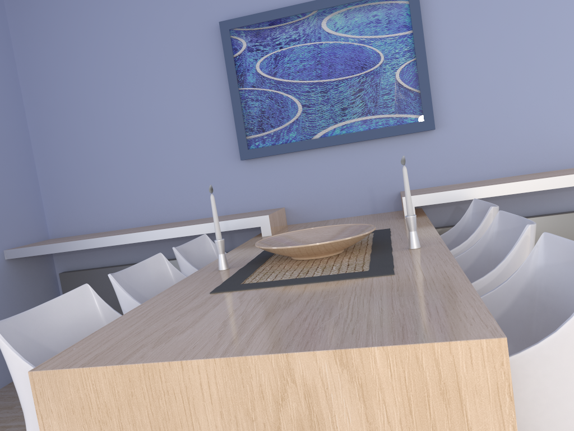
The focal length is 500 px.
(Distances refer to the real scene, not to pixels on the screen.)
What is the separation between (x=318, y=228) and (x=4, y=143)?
2446 millimetres

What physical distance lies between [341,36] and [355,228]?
150cm

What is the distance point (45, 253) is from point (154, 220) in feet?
2.39

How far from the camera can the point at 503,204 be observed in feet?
10.1

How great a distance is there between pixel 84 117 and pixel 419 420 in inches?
130

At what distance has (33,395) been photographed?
1.11m

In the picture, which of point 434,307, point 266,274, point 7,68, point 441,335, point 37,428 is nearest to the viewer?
point 441,335

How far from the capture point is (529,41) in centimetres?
294

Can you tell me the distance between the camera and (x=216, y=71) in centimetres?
333

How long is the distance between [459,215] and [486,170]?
32cm

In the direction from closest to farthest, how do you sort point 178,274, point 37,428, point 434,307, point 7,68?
point 434,307
point 37,428
point 178,274
point 7,68

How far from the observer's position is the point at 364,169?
3.21m

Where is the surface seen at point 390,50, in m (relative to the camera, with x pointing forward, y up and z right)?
(3.03, 1.00, 0.63)

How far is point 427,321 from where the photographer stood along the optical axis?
1.04 metres

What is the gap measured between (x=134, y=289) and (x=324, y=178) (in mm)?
1571

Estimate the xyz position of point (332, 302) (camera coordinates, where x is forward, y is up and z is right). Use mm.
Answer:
(1289, -226, 118)

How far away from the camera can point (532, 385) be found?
105 centimetres

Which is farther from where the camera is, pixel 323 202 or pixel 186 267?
pixel 323 202

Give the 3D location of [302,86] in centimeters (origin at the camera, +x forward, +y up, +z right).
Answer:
(316, 82, 10)

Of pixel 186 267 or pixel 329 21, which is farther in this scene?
pixel 329 21

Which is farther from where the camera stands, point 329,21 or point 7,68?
point 7,68

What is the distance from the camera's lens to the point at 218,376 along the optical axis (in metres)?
1.01

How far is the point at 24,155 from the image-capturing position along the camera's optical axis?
359 centimetres
